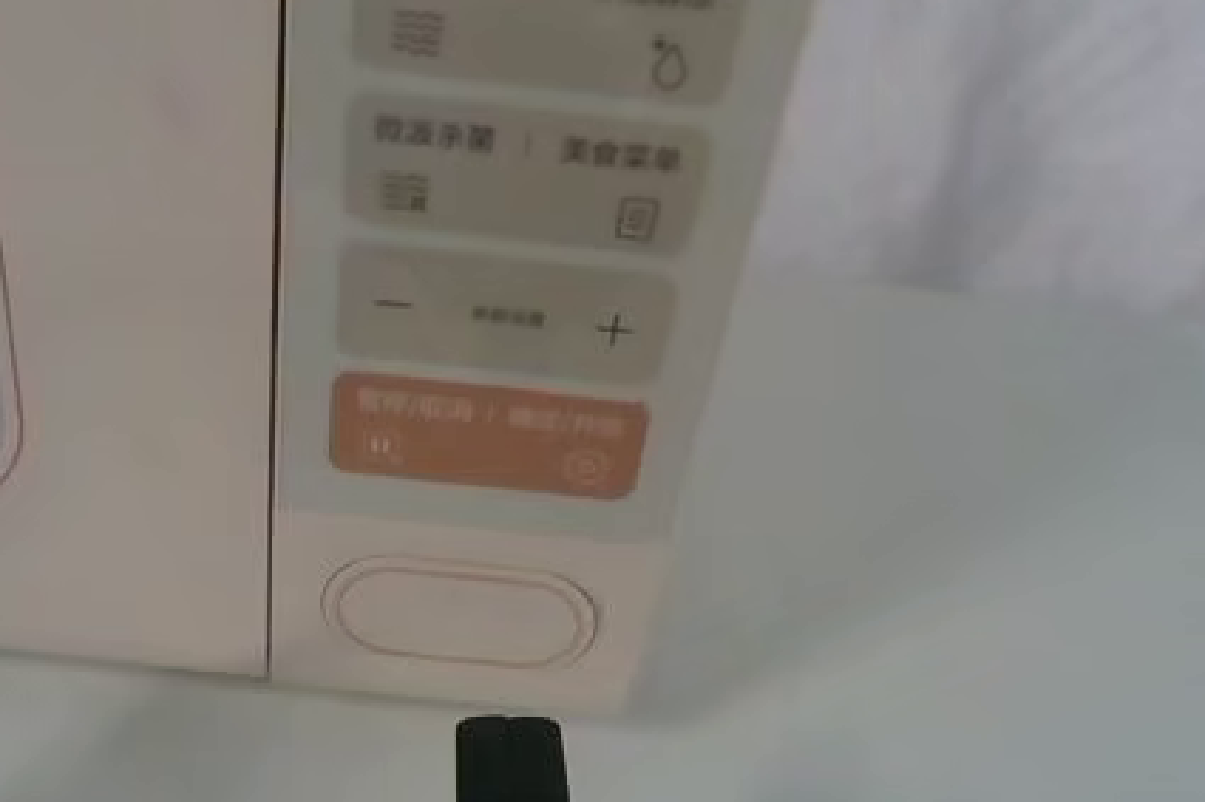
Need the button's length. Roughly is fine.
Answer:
6 cm
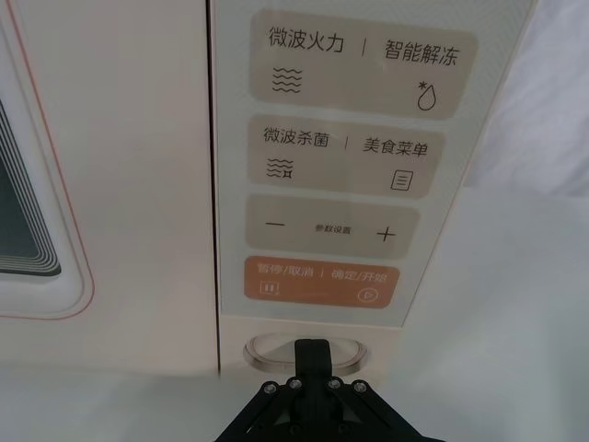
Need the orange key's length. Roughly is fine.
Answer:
6 cm
